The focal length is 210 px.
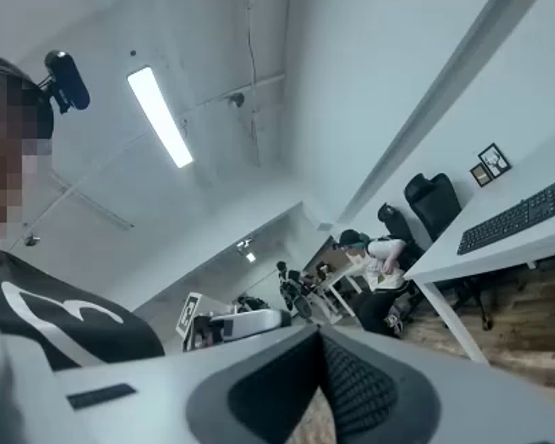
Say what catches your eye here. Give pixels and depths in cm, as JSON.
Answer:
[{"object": "keyboard", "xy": [518, 212], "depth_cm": 33.2}]

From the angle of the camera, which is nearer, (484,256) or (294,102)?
(484,256)

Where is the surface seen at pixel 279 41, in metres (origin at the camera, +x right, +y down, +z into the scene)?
(-0.078, -1.840, 1.789)

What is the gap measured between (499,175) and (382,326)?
5.049 feet

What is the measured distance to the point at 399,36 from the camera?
864mm

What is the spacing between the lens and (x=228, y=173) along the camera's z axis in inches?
138.36

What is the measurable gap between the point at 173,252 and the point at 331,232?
2.62 meters

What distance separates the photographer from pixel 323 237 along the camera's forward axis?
3919 mm

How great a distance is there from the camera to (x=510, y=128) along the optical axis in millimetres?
640

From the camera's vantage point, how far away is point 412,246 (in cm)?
160.0

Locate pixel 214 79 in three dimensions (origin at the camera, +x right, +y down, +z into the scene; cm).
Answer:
(-70.1, -144.2, 194.3)

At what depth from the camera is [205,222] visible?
3335 millimetres

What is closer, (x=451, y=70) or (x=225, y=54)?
(x=451, y=70)

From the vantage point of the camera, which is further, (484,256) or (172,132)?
(172,132)

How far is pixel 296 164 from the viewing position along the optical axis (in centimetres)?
330.0

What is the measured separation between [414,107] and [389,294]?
1.55 metres

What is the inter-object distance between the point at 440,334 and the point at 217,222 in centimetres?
318.1

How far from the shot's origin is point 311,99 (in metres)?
2.03
